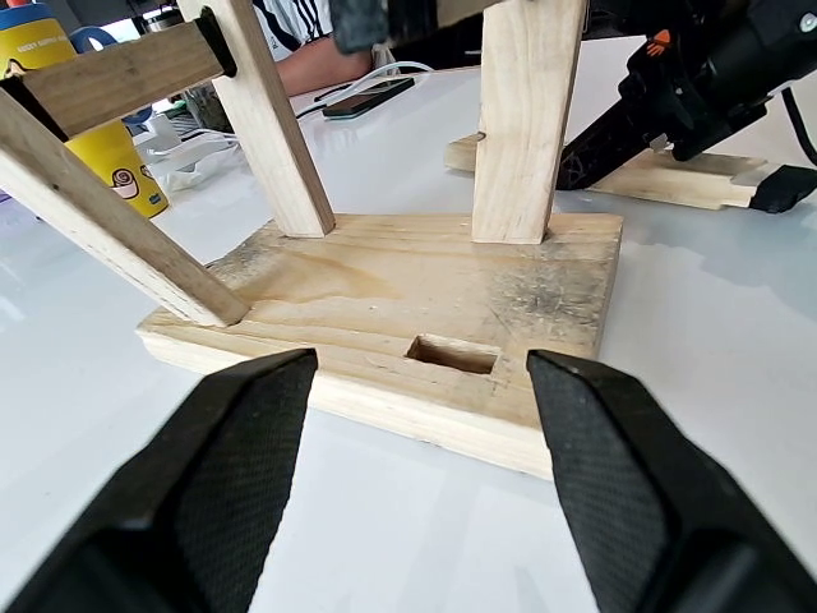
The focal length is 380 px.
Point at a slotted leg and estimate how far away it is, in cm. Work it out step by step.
Pixel: (531, 37)
Edges: (482, 118), (565, 123)
Size in pixels = sqrt((565 - 482)^2 + (123 - 118)^2) = 83 px
True size ≈ 3.4 cm
Depth = focal length * true size / size in pixels = 380 * 3.4 / 83 = 15.6 cm
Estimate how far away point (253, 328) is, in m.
0.19
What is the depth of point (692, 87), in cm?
17.7
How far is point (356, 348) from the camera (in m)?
0.16
